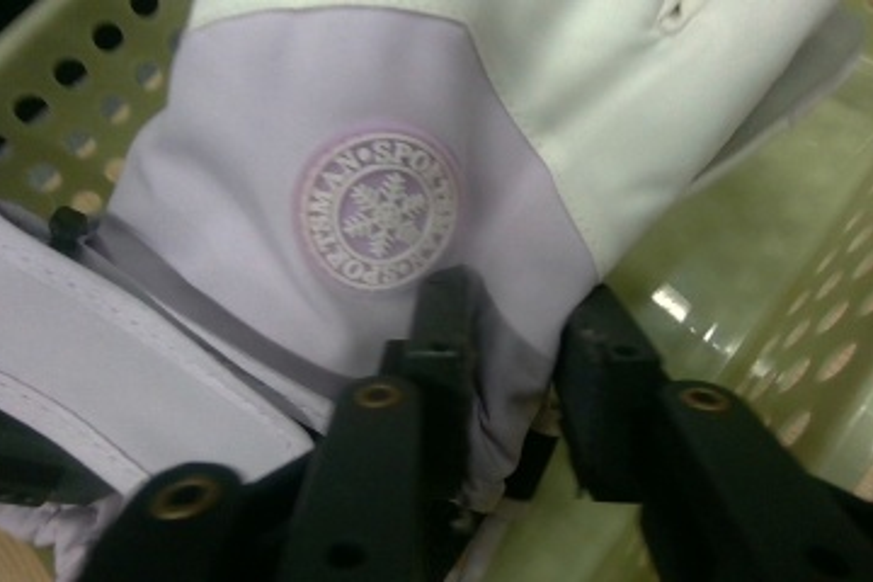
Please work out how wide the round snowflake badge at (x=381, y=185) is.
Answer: 2.8 centimeters
